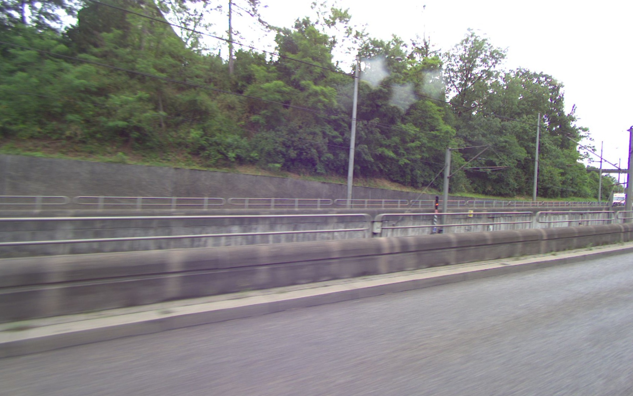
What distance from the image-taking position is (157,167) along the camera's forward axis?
20160mm

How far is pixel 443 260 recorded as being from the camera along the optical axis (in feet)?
22.7

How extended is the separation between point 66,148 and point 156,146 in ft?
15.1

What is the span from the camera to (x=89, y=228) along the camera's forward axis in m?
11.7

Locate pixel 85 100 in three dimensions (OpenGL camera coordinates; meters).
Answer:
(-13.98, 5.68, -21.35)

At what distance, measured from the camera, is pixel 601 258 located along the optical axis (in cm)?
894

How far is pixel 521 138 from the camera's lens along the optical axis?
46.8 metres

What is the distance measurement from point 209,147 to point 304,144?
22.1ft

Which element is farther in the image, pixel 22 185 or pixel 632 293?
pixel 22 185

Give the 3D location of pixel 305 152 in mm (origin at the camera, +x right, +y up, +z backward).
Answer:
(-793, 3329, -26667)

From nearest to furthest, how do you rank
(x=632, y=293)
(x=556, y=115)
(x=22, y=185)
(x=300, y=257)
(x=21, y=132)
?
(x=300, y=257)
(x=632, y=293)
(x=22, y=185)
(x=21, y=132)
(x=556, y=115)

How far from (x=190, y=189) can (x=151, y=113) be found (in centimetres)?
505

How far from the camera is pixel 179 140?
23.1m

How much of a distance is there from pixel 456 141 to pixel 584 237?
100ft

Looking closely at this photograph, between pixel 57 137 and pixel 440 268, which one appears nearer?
pixel 440 268

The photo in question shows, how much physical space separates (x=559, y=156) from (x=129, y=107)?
61779mm

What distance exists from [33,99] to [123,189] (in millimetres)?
6628

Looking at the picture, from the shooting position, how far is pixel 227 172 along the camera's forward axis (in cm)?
2227

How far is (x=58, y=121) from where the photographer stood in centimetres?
2027

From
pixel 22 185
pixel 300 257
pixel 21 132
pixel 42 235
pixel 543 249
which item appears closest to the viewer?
pixel 300 257

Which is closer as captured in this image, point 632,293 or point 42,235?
point 632,293

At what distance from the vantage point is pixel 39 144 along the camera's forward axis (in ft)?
62.4

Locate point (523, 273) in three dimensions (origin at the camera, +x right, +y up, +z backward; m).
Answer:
(4.20, -1.46, -7.08)
